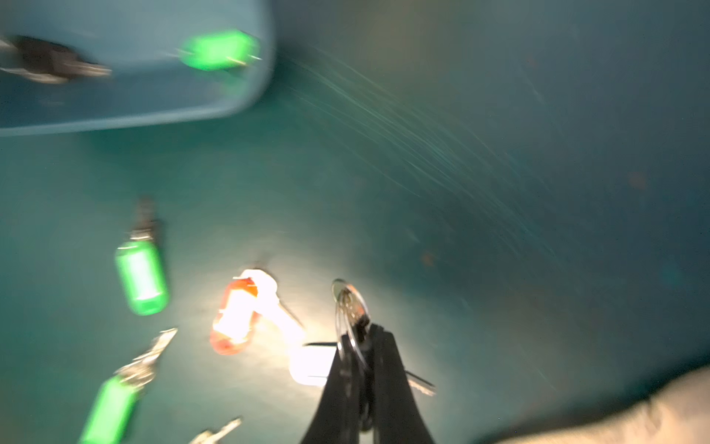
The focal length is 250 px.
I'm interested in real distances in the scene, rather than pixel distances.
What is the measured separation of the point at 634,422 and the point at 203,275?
0.913ft

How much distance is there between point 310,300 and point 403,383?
0.11 m

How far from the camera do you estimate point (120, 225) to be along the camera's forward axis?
183 mm

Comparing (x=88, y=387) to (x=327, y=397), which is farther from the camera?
(x=88, y=387)

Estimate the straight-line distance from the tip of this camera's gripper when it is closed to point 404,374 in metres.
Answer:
0.02

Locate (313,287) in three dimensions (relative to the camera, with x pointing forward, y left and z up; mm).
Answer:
(170, 27, -46)

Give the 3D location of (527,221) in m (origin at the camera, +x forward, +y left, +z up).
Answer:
(0.160, -0.112, -0.004)

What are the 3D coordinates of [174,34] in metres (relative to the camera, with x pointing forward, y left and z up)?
(0.183, 0.132, 0.124)

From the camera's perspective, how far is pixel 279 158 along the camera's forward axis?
17.5 cm

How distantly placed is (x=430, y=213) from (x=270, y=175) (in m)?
0.11

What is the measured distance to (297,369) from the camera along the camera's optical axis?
0.548 ft

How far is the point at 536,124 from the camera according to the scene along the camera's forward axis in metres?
0.16

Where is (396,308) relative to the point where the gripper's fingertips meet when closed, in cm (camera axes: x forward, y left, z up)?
(7.0, -2.4, -0.6)

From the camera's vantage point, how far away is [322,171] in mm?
172

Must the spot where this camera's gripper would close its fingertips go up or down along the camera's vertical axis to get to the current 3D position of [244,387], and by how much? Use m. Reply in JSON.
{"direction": "down", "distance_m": 0.058}

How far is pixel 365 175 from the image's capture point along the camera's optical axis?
0.557 ft

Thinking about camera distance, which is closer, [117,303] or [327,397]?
[327,397]

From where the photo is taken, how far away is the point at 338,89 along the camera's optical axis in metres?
0.17

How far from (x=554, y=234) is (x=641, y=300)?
6.2 centimetres

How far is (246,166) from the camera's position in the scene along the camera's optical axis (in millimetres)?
177

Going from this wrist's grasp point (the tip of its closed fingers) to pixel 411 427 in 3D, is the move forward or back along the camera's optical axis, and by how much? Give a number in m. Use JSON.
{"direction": "back", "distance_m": 0.036}

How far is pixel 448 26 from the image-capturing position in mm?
170

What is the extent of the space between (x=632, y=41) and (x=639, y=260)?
0.13 metres

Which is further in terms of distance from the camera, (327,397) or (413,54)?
(413,54)

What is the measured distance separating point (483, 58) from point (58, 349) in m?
0.36
